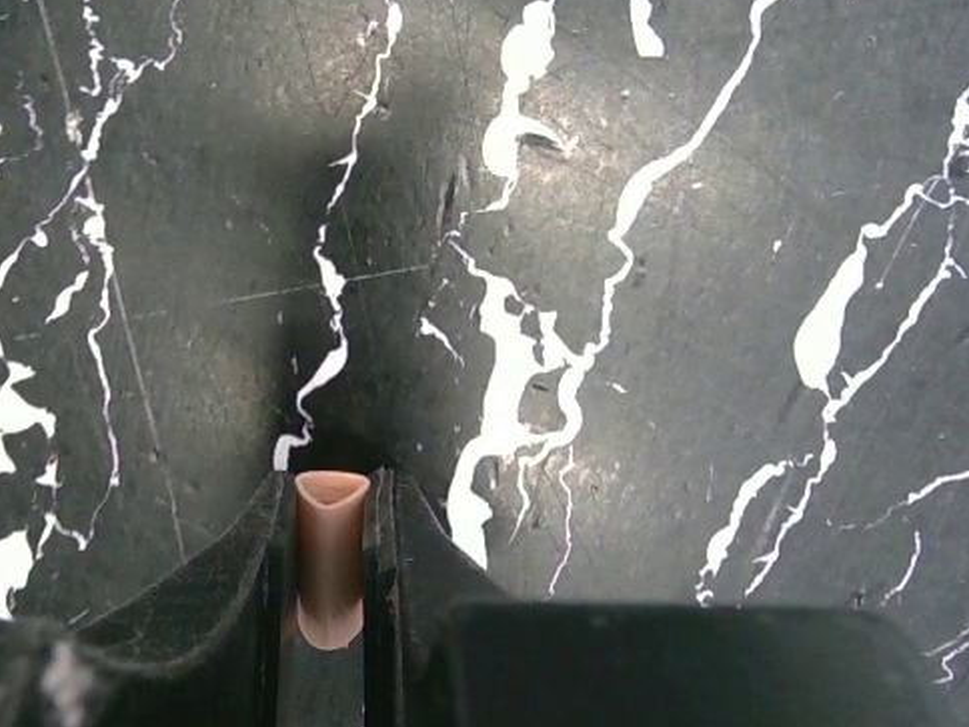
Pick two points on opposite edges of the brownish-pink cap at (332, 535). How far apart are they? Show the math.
True size ≈ 3.1 cm
Edge pixels: (332, 471), (332, 649)
Apparent size = 649 − 471 = 178 px
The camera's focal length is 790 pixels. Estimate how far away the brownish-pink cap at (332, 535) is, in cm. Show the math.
Distance = focal length × true size ÷ apparent size = 790 × 3.1 ÷ 178 = 13.8 cm
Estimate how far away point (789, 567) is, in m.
0.161
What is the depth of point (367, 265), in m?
0.144
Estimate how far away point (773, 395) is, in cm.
15.0
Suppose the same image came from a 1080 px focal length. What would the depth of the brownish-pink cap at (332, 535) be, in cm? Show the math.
Distance = focal length × true size ÷ apparent size = 1080 × 3.1 ÷ 178 = 18.8 cm
